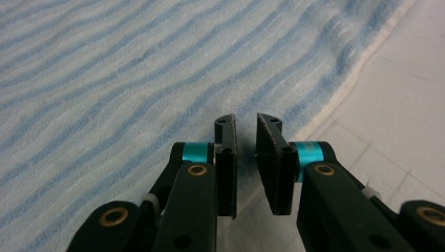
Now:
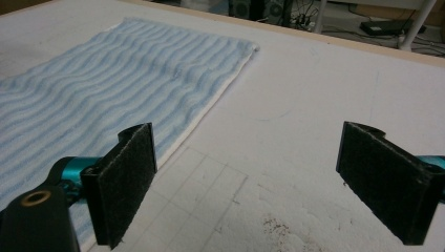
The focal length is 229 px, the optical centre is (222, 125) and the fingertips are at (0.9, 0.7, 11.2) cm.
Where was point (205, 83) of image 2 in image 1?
[363, 3]
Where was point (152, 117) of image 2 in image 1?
[281, 50]
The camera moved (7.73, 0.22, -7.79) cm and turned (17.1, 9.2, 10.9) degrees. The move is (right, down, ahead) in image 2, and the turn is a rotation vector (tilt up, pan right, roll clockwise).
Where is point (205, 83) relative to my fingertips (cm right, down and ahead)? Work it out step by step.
In image 1: (363, 3)
Lens distortion: small
Corrected for the turn = (363, 3) rotated by (-17.1, -9.2, -10.9) degrees = (290, 69)
Shift in x = 290 - 205 = 85 px
Pixels from centre = 290 - 222 = 68 px
Depth = (focal length * move right - pixels from centre * move ahead) / shift = (229 * 7.73 - 68 * (-7.79)) / 85 = (1770.17 - (-529.72)) / 85 = 2299.89 / 85 = 27.1 cm
Right of the camera = (x - centre x) * depth / focal length = (205 - 222) * 27.1 / 229 = -2.0 cm
Down from the camera = (y - centre y) * depth / focal length = (83 - 125) * 27.1 / 229 = -5.0 cm
From the fingertips = (right, down, depth) - fingertips = (-2.0, -5.0, 27.1) - (0.9, 0.7, 11.2) = (-2.9, -5.7, 15.9) cm
Between the fingers? no
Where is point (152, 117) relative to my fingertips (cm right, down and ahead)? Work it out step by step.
In image 1: (281, 50)
Lens distortion: small
Corrected for the turn = (281, 50) rotated by (-17.1, -9.2, -10.9) degrees = (233, 116)
Shift in x = 233 - 152 = 81 px
Pixels from centre = 233 - 222 = 11 px
Depth = (focal length * move right - pixels from centre * move ahead) / shift = (229 * 7.73 - 11 * (-7.79)) / 81 = (1770.17 - (-85.69)) / 81 = 1855.86 / 81 = 22.9 cm
Right of the camera = (x - centre x) * depth / focal length = (152 - 222) * 22.9 / 229 = -7.0 cm
Down from the camera = (y - centre y) * depth / focal length = (117 - 125) * 22.9 / 229 = -0.8 cm
From the fingertips = (right, down, depth) - fingertips = (-7.0, -0.8, 22.9) - (0.9, 0.7, 11.2) = (-7.9, -1.5, 11.7) cm
Between the fingers? no
